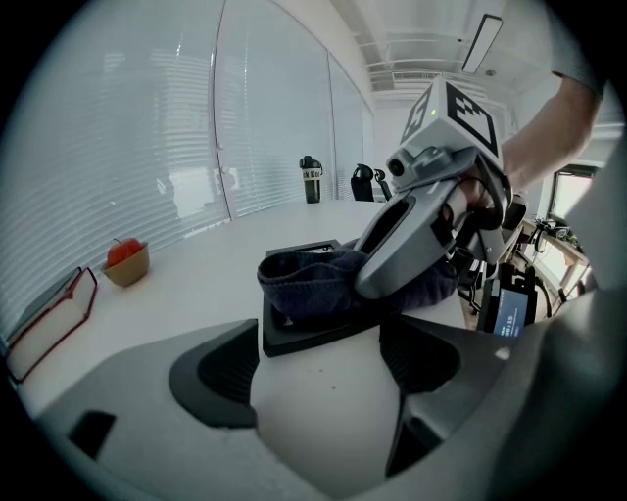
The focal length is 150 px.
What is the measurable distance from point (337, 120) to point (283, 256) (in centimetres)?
162.8

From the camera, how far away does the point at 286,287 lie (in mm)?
100

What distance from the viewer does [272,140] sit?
2.097 feet

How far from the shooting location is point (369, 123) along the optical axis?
2023 millimetres

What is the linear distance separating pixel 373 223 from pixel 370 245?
23mm

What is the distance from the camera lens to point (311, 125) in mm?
855

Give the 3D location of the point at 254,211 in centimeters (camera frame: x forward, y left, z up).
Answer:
(64.7, 28.7, 17.2)

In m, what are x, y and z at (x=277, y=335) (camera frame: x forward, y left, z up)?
(0.103, 0.029, -0.067)

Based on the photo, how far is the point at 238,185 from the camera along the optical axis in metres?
0.552

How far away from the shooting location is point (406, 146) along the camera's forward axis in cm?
12.0

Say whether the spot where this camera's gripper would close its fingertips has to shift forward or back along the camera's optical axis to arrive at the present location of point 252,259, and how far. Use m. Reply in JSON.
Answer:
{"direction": "forward", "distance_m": 0.126}

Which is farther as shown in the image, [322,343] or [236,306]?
[236,306]

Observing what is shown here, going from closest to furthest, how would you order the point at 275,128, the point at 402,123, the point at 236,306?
the point at 236,306
the point at 275,128
the point at 402,123

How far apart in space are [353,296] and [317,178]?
64.3cm

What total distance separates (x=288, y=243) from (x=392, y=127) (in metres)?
3.558

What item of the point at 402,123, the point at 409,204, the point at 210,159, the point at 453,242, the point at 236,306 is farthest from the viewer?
the point at 402,123

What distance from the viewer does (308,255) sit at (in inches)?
4.83

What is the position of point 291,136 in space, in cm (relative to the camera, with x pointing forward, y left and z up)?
(73.7, 14.3, 65.8)

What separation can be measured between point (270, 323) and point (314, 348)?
0.136ft

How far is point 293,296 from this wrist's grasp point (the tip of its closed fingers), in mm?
31

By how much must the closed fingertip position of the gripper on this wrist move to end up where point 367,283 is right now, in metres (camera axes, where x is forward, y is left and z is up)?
(0.002, -0.033, 0.026)

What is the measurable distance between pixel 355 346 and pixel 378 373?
0.027m

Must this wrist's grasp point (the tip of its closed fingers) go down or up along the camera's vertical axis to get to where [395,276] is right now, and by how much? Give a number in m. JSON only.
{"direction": "up", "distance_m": 0.031}

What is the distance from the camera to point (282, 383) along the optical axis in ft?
0.258

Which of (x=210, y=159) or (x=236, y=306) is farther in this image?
(x=210, y=159)

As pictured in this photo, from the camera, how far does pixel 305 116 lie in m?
0.785

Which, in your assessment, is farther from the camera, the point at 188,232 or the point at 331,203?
the point at 331,203
